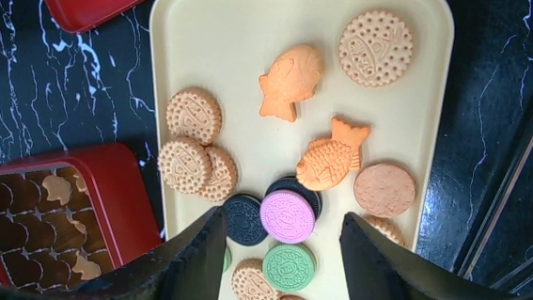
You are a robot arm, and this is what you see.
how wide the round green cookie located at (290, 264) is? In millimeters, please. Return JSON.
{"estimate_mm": 45}
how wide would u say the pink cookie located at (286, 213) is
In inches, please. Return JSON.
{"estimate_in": 1.7}
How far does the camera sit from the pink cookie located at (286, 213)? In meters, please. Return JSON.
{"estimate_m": 0.287}
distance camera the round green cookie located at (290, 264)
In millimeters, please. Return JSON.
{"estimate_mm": 309}
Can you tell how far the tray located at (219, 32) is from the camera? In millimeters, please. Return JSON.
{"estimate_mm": 279}
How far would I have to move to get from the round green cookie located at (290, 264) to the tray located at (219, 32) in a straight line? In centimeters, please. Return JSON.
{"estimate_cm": 19.4}
